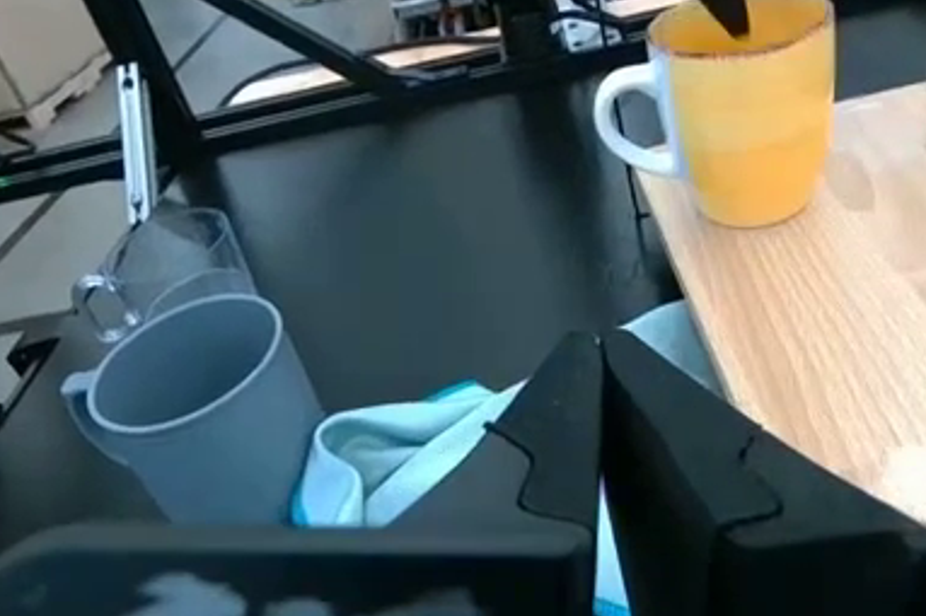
Q: From this view, does the orange mug located at 738,90 appear narrower than 74 mm?
A: no
Q: For the light blue cloth located at 395,445 to end up at the white handle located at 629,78, does it shift right or left?
A: right
Q: Considering the location of the orange mug located at 738,90, what displacement along the camera's left/right, up/down and forward/back would the grey-blue mug located at 211,474 need to reach it? Answer in millimetres. No need to be exact. Count right and up and forward as positive.
A: [225, 163, 29]
Q: To head to the light blue cloth located at 395,445, should the white handle move down or up in the image?
A: down
